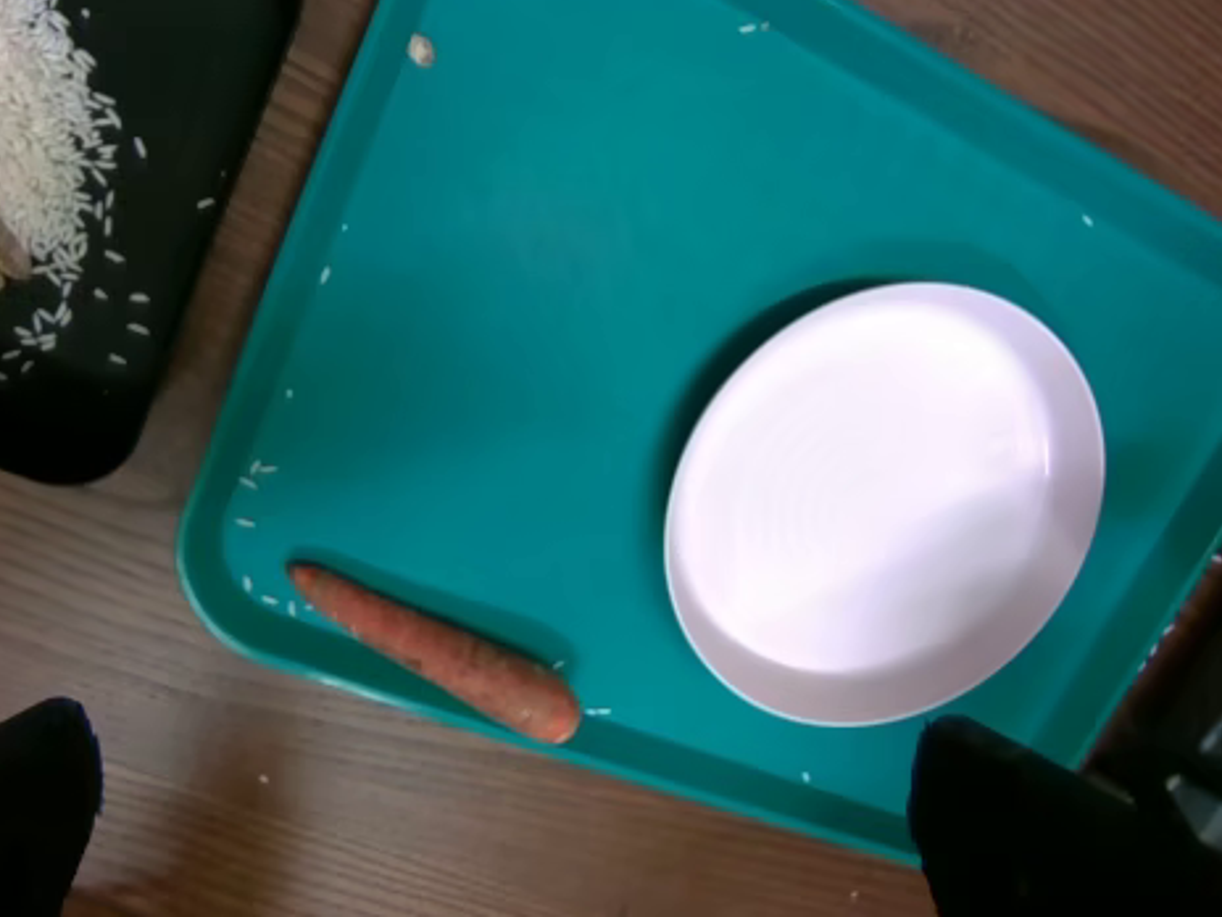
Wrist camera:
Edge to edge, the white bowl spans 19.5 centimetres.
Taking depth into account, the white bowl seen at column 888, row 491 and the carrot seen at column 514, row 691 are 17.6 centimetres apart.
